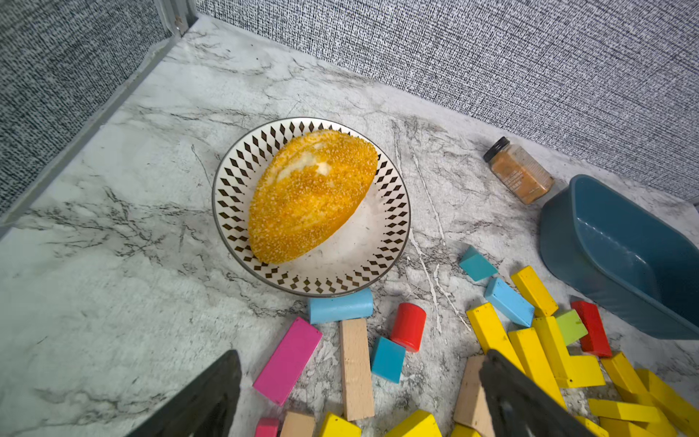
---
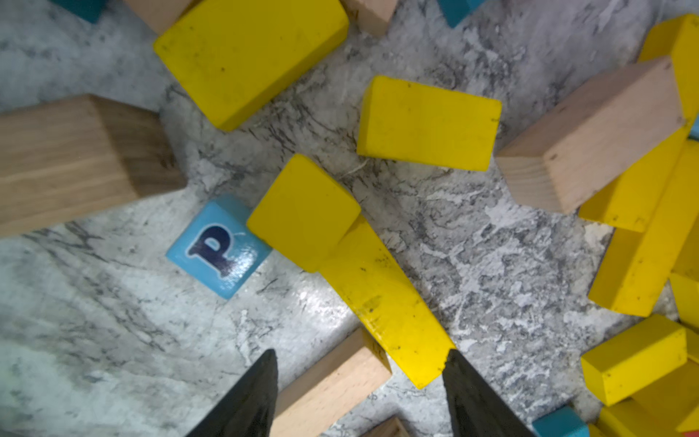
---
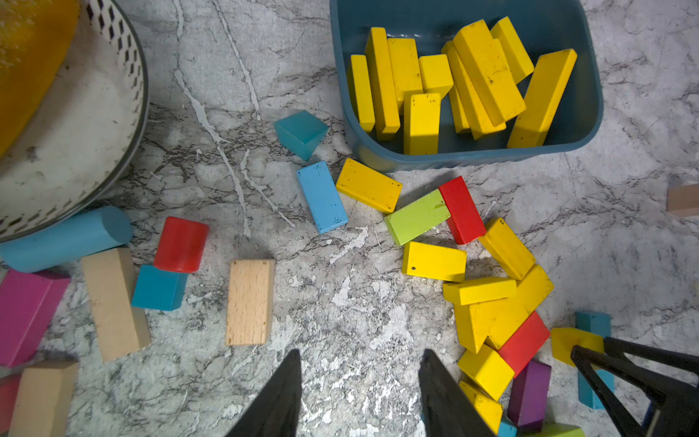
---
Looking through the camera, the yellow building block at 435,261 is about 0.23 m away.
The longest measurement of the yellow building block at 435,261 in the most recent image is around 0.06 m.
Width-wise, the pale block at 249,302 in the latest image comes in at 0.03 m.
